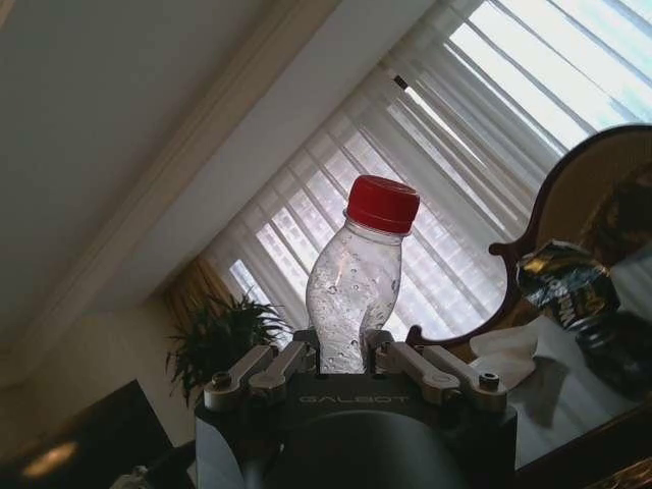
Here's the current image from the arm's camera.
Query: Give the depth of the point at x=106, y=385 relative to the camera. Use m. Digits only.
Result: 2.539
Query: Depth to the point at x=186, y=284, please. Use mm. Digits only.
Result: 3213
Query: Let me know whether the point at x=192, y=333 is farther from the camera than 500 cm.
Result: no
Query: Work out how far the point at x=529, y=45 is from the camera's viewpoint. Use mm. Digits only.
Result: 2347
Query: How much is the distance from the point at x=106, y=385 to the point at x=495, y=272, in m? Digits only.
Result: 2.542
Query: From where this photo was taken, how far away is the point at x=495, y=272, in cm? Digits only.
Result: 239.1
